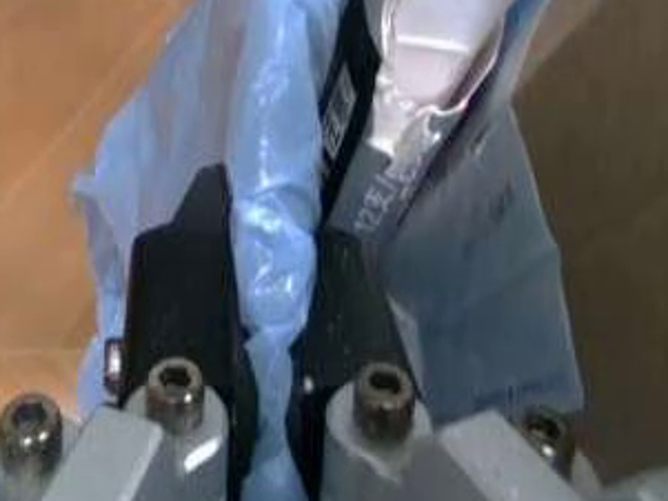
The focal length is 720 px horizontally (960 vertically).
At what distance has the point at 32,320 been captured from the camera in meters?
0.87

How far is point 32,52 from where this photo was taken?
94.5cm

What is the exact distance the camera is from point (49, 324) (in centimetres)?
88.0

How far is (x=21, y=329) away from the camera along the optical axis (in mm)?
858
